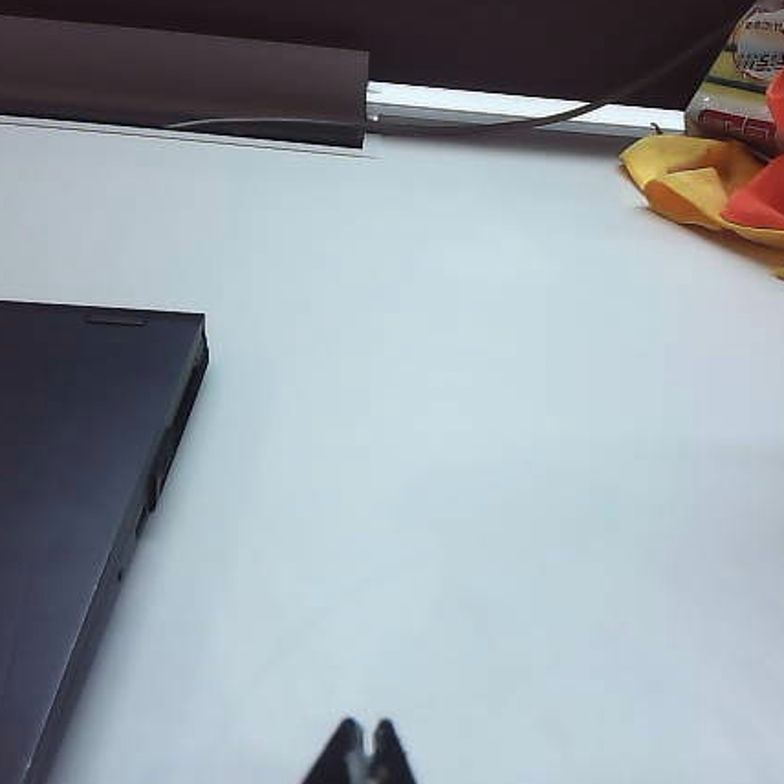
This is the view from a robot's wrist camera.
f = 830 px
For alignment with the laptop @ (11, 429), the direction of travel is left.
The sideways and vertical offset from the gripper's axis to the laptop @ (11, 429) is 14.7 cm to the left and 8.3 cm down.
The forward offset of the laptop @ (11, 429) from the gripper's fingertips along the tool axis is 18.2 cm.
